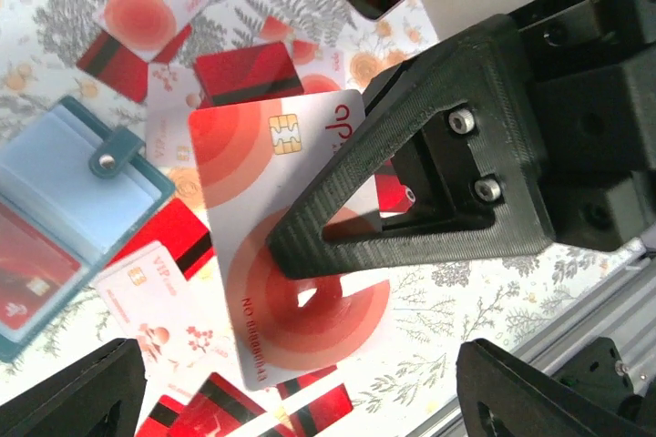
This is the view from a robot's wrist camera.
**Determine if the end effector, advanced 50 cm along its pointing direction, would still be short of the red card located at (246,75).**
no

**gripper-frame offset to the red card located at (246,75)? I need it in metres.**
left 0.05 m, up 0.04 m, forward 0.29 m

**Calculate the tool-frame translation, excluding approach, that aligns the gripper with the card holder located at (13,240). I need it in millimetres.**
left 186 mm, down 49 mm

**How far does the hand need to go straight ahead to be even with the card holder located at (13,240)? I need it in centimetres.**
15 cm

